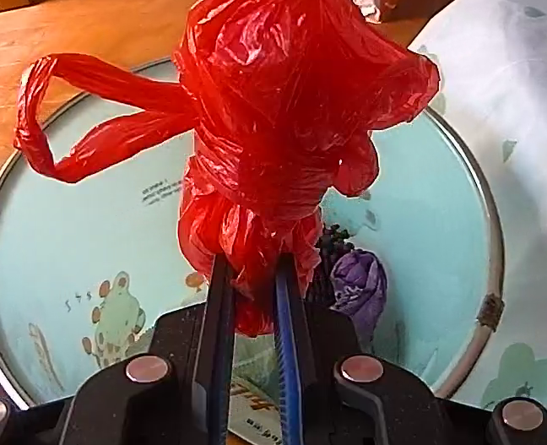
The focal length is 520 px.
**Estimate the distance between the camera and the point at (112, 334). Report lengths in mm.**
332

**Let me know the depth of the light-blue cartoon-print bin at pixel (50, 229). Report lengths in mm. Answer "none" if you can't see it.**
252

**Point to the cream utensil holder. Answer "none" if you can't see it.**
none

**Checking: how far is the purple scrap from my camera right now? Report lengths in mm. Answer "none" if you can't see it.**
308

